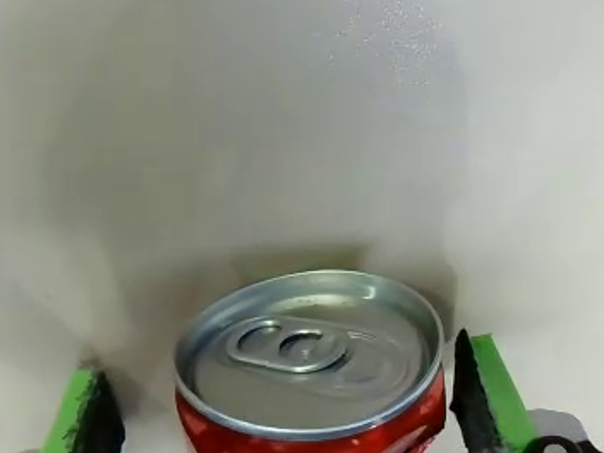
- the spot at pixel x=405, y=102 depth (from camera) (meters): 0.127
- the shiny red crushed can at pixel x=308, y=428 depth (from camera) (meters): 0.103
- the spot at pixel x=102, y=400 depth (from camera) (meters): 0.134
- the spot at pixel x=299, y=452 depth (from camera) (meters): 0.105
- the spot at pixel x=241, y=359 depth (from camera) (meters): 0.118
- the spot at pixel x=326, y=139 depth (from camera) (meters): 0.128
